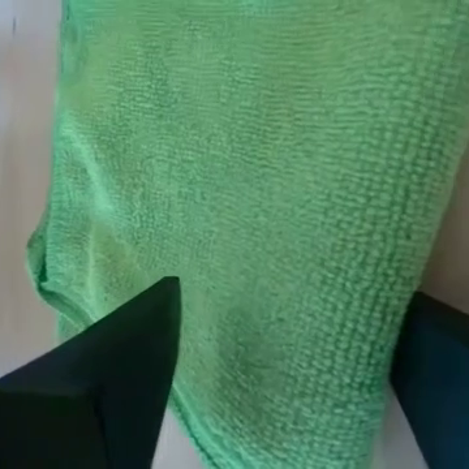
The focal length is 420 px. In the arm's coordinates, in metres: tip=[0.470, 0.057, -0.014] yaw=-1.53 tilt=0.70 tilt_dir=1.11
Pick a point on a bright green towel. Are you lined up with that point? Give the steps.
Bright green towel: at (266, 116)
Going straight down, the gripper lands at: (274, 306)
Gap right in the picture ≈ -0.005 m
Gap up in the picture ≈ 0.049 m
Picture right, in the arm's axes = (cos(yaw), sin(yaw)) = (cos(-1.53), sin(-1.53)) = (0.041, -0.999)
Picture up, in the arm's axes = (-sin(yaw), cos(yaw)) = (0.999, 0.041)
Move = gap right × picture right + gap up × picture up = -0.005 × (0.041, -0.999) + 0.049 × (0.999, 0.041) = (0.049, 0.007) m
Target = tip + move = (0.470, 0.057) + (0.049, 0.007) = (0.519, 0.064) m
Length of the move = √(0.049² + 0.007²) = 0.049 m
Lined up (within 0.02 m)? 0.049 ≥ 0.02, so no
